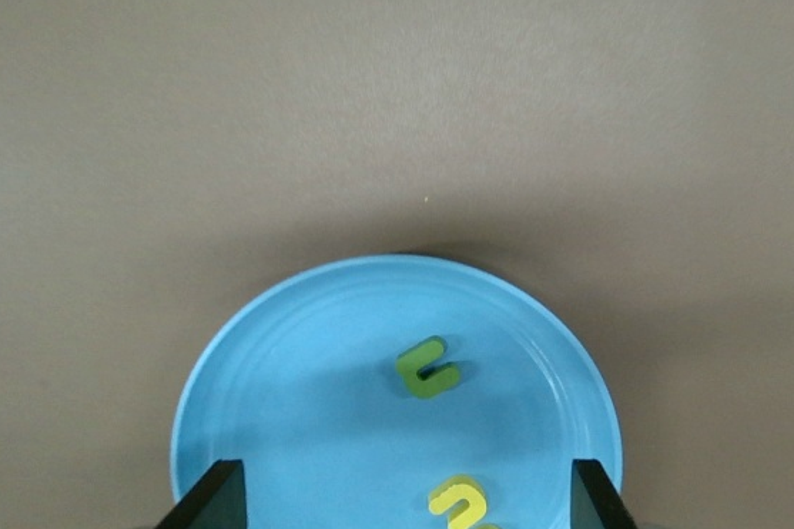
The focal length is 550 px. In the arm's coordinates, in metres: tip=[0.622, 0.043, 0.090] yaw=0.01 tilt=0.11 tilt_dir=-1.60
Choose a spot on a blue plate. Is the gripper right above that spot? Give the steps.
Blue plate: pixel (295, 391)
Where the gripper would land: (422, 364)
Gap right in the picture ≈ -0.059 m
Gap up in the picture ≈ -0.014 m
Picture right, in the arm's axes = (cos(yaw), sin(yaw)) = (cos(0.01), sin(0.01)) = (1.000, 0.010)
Picture up, in the arm's axes = (-sin(yaw), cos(yaw)) = (-0.010, 1.000)
Move = gap right · picture right + gap up · picture up = -0.059 · (1.000, 0.010) + (-0.014) · (-0.010, 1.000) = (-0.059, -0.015) m
Target = tip + move = (0.622, 0.043) + (-0.059, -0.015) = (0.563, 0.028) m
Distance to move = √((-0.059)² + (-0.015)²) = 0.061 m
Lined up (within 0.02 m)? 0.061 ≥ 0.02, so no
